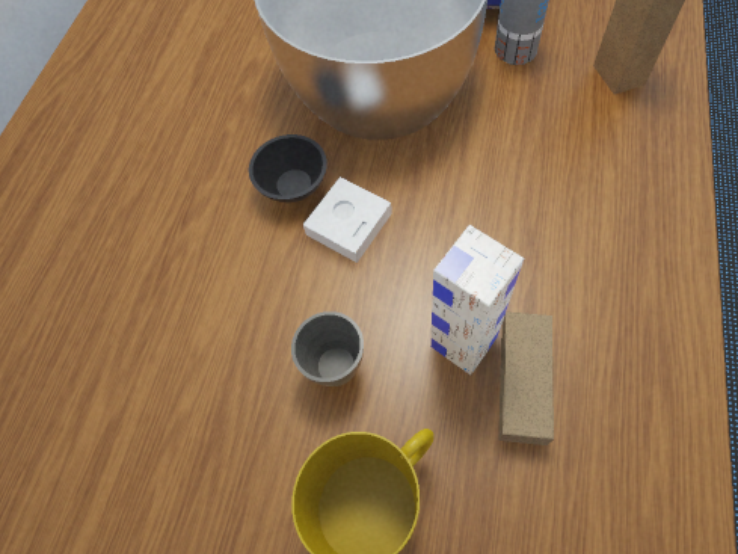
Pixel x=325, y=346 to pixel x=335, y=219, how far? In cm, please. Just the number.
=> 13.0
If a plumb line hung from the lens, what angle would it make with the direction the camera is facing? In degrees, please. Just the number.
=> 24
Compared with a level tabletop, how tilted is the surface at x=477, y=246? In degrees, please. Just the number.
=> 0
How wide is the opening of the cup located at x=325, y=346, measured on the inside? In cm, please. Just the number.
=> 5.6
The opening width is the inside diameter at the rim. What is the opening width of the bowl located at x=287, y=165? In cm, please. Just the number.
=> 7.3
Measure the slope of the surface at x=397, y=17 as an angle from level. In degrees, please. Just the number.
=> 65
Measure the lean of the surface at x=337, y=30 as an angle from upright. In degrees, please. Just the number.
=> 26
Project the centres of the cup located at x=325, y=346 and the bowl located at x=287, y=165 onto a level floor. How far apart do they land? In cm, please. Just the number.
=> 20.9
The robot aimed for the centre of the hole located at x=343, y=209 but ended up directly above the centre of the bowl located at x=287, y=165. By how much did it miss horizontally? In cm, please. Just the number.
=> 7.3
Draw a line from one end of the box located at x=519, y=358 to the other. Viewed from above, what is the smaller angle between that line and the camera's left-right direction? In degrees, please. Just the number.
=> 83
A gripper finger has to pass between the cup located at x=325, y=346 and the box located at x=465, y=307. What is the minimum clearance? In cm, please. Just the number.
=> 5.9
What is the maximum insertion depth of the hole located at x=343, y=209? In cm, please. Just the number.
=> 0.7
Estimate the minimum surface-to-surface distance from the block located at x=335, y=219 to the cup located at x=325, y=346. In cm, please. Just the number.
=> 8.2
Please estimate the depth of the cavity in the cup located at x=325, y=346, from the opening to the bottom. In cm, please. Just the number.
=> 5.9
